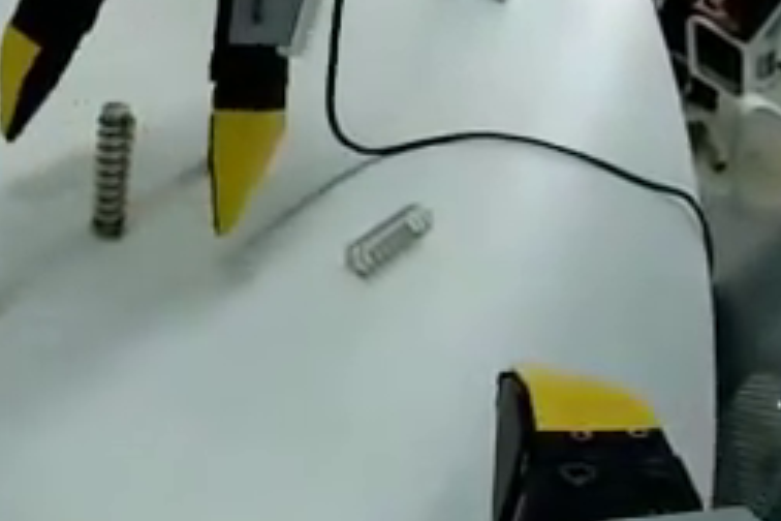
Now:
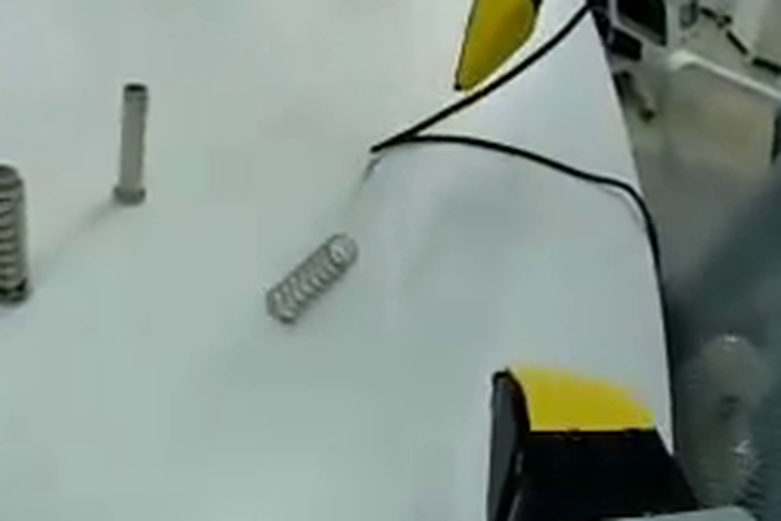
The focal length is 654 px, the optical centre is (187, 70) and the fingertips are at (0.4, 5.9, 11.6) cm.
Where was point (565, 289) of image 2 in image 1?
[616, 290]
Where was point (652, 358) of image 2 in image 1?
[699, 359]
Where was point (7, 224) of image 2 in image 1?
[116, 161]
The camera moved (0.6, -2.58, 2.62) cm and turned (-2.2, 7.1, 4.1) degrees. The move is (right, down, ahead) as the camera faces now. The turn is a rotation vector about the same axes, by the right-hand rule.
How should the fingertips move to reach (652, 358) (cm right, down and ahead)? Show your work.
In image 1: (699, 359)
Lens distortion: too large to triangulate
Depth by eye ≈ 21.3 cm
Right of the camera ≈ 20.4 cm
Down from the camera ≈ 12.7 cm
From the fingertips = (right, down, depth) − fingertips = (20.4, 12.7, 21.3) − (0.4, 5.9, 11.6) = (20.0, 6.8, 9.7) cm
Between the fingers? no
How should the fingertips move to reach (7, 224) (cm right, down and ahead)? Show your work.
In image 1: (116, 161)
Lens distortion: too large to triangulate
Depth by eye ≈ 22.4 cm
Right of the camera ≈ -6.5 cm
Down from the camera ≈ 5.5 cm
From the fingertips = (right, down, depth) − fingertips = (-6.5, 5.5, 22.4) − (0.4, 5.9, 11.6) = (-6.9, -0.4, 10.8) cm
Between the fingers? no
